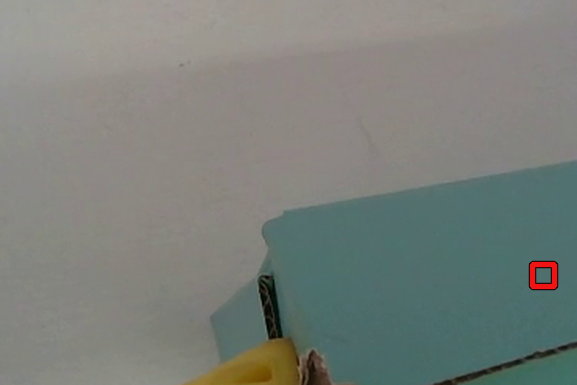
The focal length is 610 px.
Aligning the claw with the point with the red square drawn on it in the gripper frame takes 33 mm right and 17 mm up.
